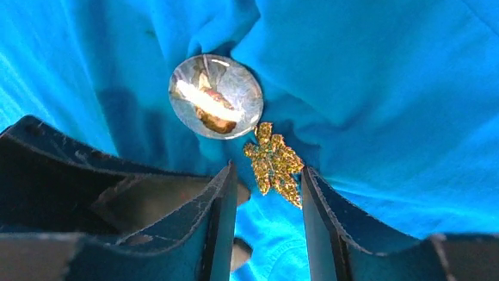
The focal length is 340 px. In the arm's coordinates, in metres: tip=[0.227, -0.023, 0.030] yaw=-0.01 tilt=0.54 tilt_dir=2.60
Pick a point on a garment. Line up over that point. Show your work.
Garment: at (391, 38)
Spot straight below the gripper: (282, 155)
Error right in the picture ≈ 0.037 m
Error up in the picture ≈ 0.061 m
Picture right, in the arm's axes = (cos(yaw), sin(yaw)) = (cos(-0.01), sin(-0.01)) = (1.000, -0.010)
Picture up, in the arm's axes = (-sin(yaw), cos(yaw)) = (0.010, 1.000)
Move = error right × picture right + error up × picture up = 0.037 × (1.000, -0.010) + 0.061 × (0.010, 1.000) = (0.038, 0.061) m
New position = tip + move = (0.227, -0.023) + (0.038, 0.061) = (0.265, 0.038) m
Length of the move = √(0.038² + 0.061²) = 0.072 m
Lined up already (within 0.02 m)? 0.072 ≥ 0.02, so no
